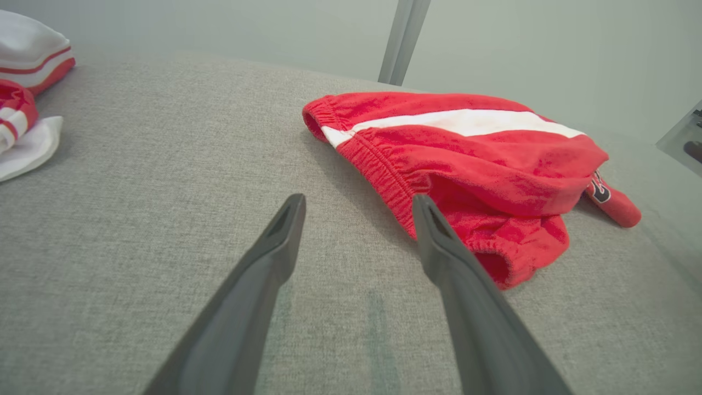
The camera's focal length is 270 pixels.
* **farther from camera (the point at (468,314) vs the point at (84,380)):** The point at (84,380).
* **farther from camera (the point at (54,276) vs the point at (603,108)):** The point at (603,108).
* **farther from camera (the point at (620,222) vs the point at (644,361)):** The point at (620,222).
* **viewer distance to the point at (279,238):** 3.3 in.
* **range the point at (620,222) to the point at (603,108):** 28.6 in.
